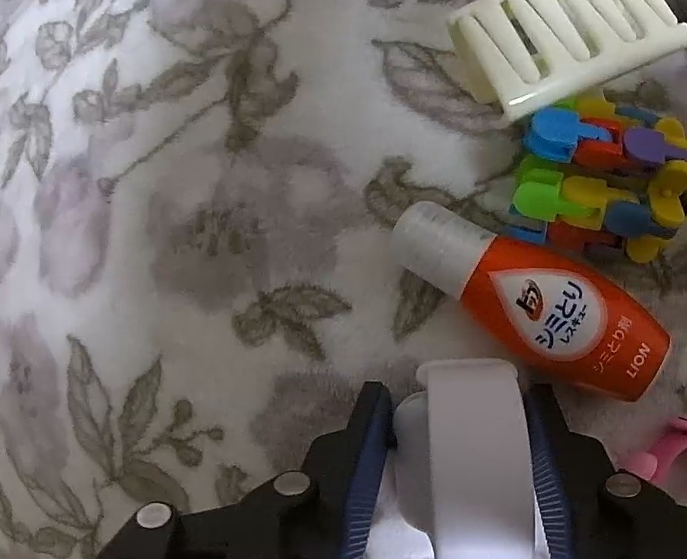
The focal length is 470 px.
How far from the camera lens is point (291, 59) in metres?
0.147

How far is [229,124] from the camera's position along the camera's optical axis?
0.491ft

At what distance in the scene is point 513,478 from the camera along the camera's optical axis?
0.076 meters

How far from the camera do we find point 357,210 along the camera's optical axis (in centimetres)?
13.4

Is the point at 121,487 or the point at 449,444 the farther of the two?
the point at 121,487

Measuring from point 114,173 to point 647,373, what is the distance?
0.603 feet

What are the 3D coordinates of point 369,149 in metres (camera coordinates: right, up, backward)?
(0.007, 0.038, -0.135)

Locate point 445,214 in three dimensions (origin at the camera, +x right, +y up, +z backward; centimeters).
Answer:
(2.5, 1.6, -11.4)

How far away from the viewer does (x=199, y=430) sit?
0.458 ft

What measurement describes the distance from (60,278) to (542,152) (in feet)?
0.574

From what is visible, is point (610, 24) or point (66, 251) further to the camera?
point (66, 251)

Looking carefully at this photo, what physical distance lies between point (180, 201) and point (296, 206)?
0.043 m

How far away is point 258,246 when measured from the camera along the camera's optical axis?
0.462ft

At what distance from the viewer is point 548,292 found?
3.90 inches

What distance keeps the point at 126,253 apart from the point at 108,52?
9.7 centimetres

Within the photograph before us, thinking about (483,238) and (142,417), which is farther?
(142,417)

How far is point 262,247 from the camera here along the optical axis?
140mm

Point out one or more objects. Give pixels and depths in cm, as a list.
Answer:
- white gadget (478, 487): 7.6 cm
